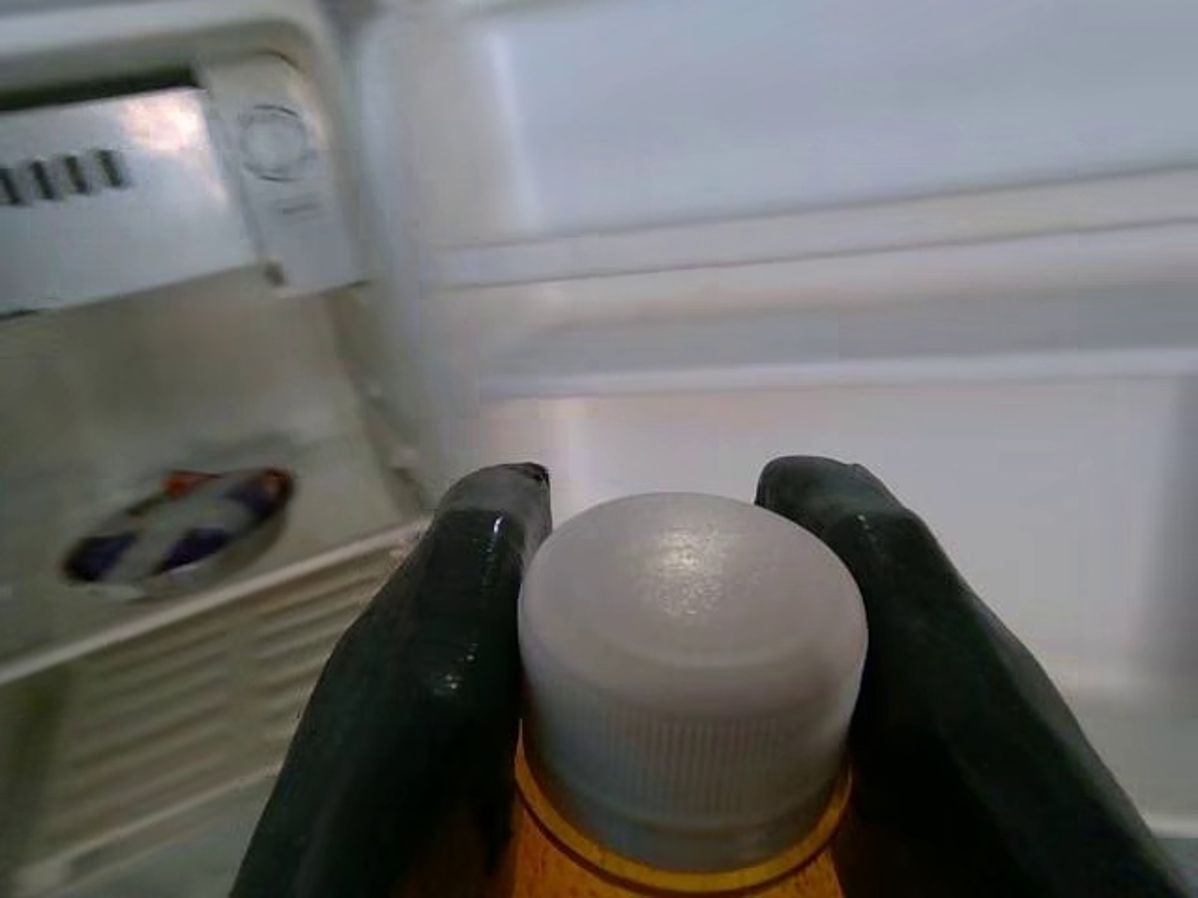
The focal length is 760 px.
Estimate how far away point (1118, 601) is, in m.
0.304
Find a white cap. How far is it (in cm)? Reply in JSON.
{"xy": [693, 627], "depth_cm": 6.0}
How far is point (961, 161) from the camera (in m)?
0.251
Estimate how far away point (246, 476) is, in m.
0.589
